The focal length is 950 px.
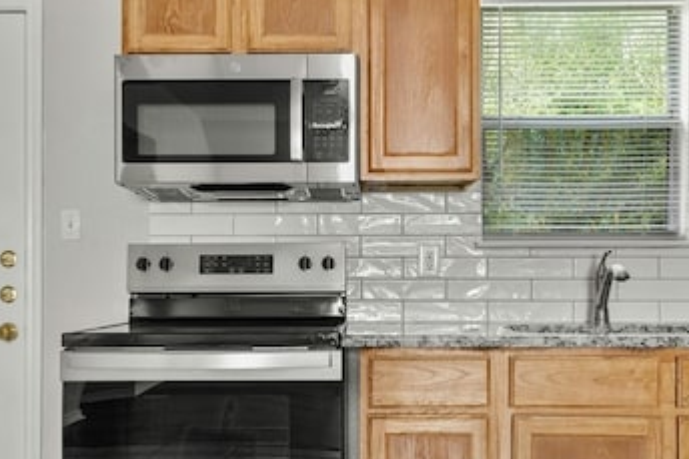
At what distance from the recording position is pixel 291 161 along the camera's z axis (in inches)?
113

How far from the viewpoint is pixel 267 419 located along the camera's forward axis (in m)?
2.48

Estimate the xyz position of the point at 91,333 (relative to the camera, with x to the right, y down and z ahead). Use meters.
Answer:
(-0.69, 0.28, 2.58)

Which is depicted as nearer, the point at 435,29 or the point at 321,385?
the point at 321,385

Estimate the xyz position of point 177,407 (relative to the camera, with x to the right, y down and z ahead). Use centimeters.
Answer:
(-44, 47, 247)

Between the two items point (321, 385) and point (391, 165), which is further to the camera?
point (391, 165)

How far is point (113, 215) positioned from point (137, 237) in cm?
12

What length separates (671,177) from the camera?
333 cm

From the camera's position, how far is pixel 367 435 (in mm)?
2590

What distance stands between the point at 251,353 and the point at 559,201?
1390 millimetres

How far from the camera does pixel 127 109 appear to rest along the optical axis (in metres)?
2.88

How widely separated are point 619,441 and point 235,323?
131cm

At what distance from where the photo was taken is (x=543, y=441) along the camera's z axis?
2.58 m

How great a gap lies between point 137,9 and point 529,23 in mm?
1345

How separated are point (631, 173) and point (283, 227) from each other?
123 centimetres

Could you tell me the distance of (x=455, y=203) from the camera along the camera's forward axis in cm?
329

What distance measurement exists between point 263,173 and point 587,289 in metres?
1.21

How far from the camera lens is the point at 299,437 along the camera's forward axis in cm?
247

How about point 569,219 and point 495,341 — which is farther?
point 569,219

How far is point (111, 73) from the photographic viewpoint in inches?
134

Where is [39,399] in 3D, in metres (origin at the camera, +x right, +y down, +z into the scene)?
(-1.08, 0.60, 3.33)
